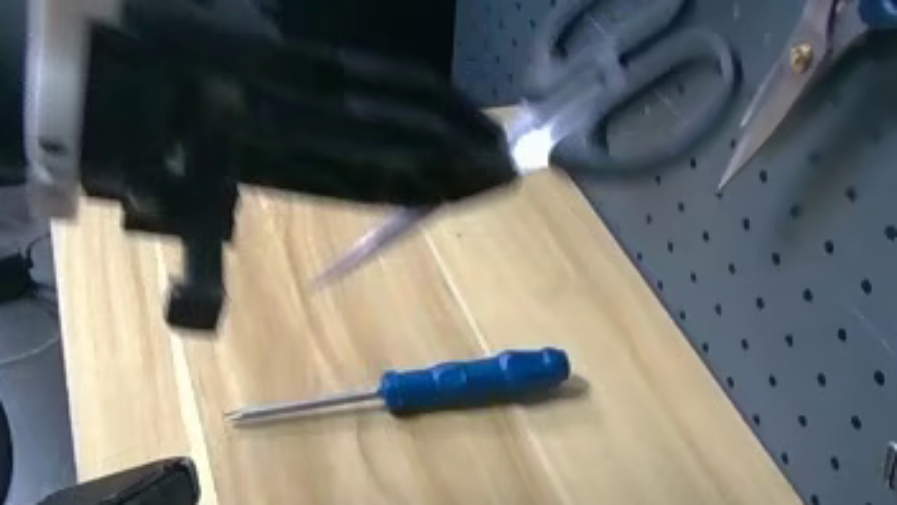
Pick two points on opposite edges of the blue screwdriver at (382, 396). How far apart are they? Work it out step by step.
Physical size ≈ 15.2 cm
Edges: (231, 420), (568, 368)
Size in the image = √((568 - 231)² + (420 - 368)²) = 341 px
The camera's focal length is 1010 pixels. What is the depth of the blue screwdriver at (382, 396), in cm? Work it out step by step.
Distance from the camera = focal length · physical size / size in the image = 1010 · 15.2 / 341 = 45.0 cm
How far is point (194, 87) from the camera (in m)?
0.228
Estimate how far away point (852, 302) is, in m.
0.369
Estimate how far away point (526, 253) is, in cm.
54.2
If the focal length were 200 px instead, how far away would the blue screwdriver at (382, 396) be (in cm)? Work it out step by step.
Distance from the camera = focal length · physical size / size in the image = 200 · 15.2 / 341 = 8.9 cm
